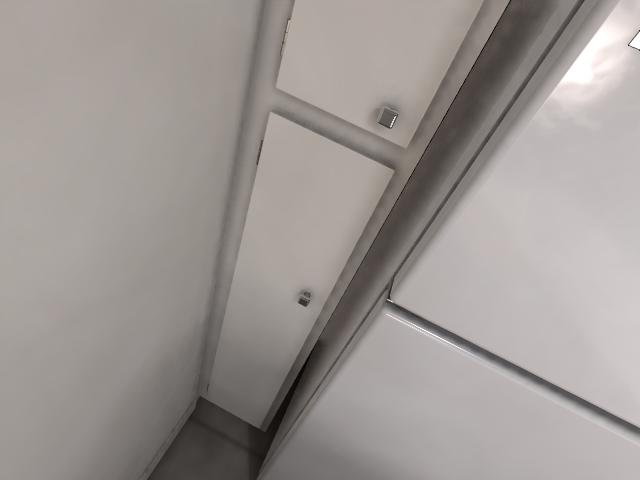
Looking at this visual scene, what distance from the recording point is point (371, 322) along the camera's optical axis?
562 millimetres

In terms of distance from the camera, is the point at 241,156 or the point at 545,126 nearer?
the point at 545,126

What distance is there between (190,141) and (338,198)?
0.899 feet

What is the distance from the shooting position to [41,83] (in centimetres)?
27.3

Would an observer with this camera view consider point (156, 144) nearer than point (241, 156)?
Yes

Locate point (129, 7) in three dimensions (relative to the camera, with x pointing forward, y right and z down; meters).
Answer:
(0.314, -0.177, -0.216)

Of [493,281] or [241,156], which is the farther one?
[241,156]

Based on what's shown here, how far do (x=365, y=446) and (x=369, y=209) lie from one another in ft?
1.812

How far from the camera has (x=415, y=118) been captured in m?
0.517

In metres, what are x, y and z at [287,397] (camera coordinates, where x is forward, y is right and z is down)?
(1.610, -0.155, 0.752)

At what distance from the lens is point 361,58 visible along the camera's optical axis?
498 mm

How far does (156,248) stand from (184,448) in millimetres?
1156

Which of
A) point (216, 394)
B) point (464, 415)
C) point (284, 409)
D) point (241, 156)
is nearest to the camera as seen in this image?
point (464, 415)

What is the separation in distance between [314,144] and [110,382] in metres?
0.580

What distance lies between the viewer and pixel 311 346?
3.114 ft

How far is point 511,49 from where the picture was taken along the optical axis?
528 mm

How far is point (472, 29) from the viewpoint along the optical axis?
0.451 m

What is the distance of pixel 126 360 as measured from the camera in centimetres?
65.0

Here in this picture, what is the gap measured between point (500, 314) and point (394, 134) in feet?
1.015

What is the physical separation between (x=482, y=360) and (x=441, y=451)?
293 mm

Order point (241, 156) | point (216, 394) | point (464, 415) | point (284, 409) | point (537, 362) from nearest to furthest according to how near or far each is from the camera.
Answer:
point (537, 362)
point (464, 415)
point (241, 156)
point (216, 394)
point (284, 409)

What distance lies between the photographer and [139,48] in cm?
34.5

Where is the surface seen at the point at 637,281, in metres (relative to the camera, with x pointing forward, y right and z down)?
(0.375, 0.353, 0.046)
